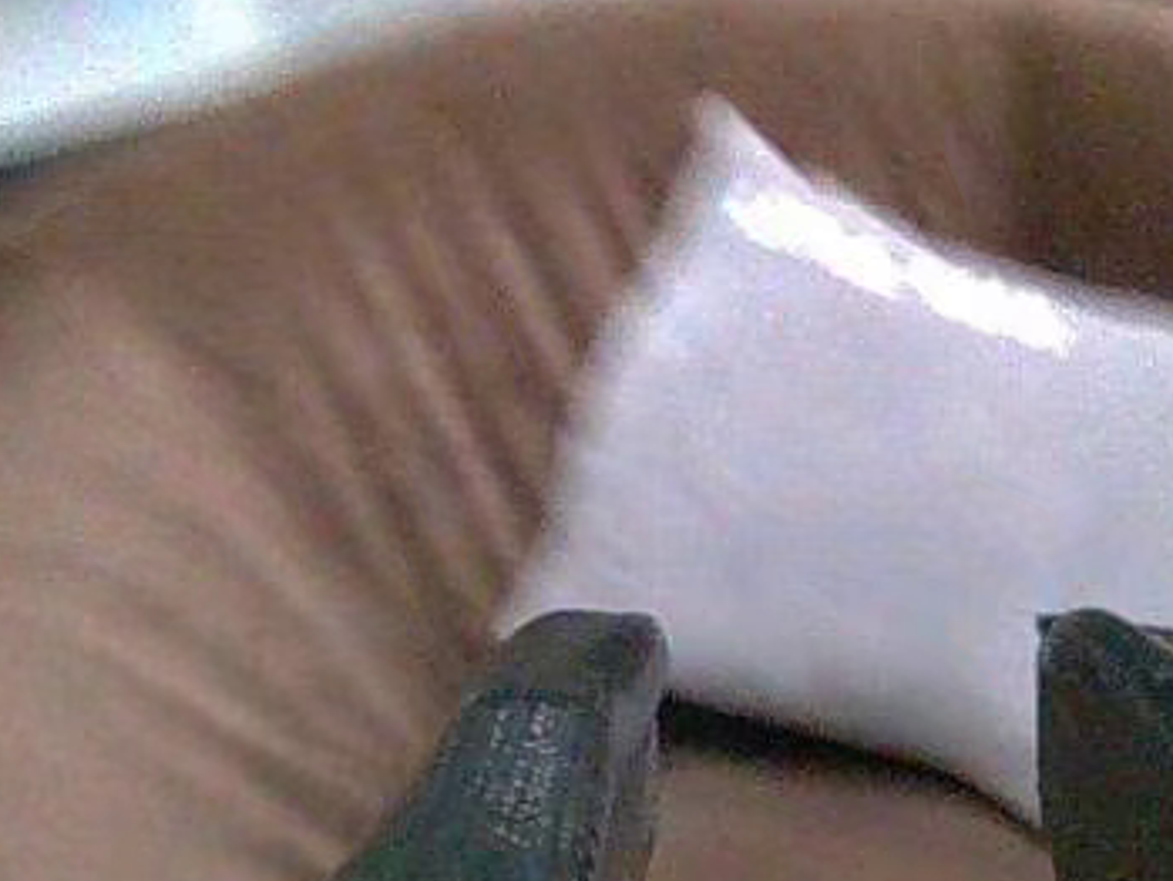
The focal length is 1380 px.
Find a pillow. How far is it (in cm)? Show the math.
Pixel: (858, 445)
Opposite edges: (986, 792), (1138, 300)
Apparent size = sqrt((1138 - 986)^2 + (792 - 300)^2) = 515 px
Actual size ≈ 21.7 cm
Distance from the camera = focal length * actual size / apparent size = 1380 * 21.7 / 515 = 58.1 cm
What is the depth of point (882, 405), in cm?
56.6
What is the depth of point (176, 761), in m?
0.519
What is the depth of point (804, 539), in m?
0.571
